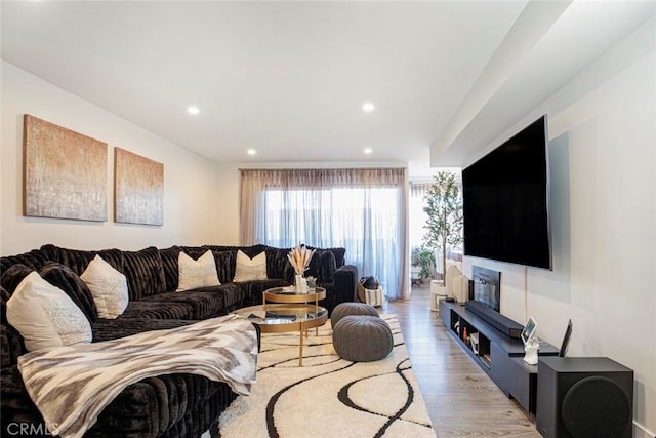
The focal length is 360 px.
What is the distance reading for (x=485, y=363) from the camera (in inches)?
111

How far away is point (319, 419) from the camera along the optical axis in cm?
210

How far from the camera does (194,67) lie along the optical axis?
2750 mm

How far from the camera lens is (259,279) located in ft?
16.4

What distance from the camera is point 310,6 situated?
204 centimetres

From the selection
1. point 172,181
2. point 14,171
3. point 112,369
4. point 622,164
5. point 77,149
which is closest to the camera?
point 112,369

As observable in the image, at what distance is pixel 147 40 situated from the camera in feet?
7.79

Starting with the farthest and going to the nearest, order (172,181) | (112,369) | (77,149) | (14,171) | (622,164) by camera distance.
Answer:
(172,181) > (77,149) > (14,171) > (622,164) > (112,369)

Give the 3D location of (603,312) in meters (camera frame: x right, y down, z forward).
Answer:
(1.59, 0.54, 2.06)

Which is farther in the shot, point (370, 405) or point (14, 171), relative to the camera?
point (14, 171)

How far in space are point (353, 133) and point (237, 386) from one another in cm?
350

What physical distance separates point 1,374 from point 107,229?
2.37m

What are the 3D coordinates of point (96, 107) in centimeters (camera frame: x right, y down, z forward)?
(-231, -112, 357)

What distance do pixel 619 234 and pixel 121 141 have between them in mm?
4477

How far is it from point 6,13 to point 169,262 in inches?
107

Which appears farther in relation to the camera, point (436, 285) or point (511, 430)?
point (436, 285)

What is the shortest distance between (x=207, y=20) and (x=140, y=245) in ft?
10.0

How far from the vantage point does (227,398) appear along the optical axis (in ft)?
7.07

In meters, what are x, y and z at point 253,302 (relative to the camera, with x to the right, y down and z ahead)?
(-0.98, 1.10, 4.70)

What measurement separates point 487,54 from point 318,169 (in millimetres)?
4045

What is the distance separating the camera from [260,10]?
2.08 metres

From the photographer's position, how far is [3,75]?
263 centimetres

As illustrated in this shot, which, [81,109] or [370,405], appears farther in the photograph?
[81,109]
